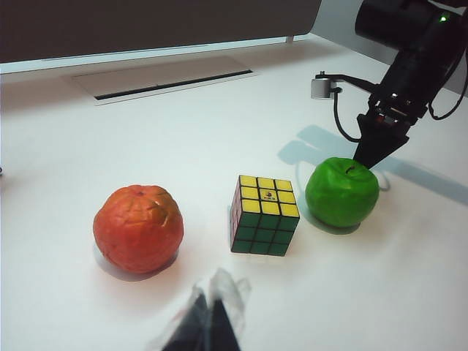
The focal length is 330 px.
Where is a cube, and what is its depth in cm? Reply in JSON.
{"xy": [264, 219], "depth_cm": 31.2}
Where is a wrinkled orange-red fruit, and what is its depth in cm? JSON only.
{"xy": [139, 226], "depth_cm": 26.0}
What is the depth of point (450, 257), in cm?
39.7
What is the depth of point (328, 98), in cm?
39.8
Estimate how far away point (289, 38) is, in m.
1.023
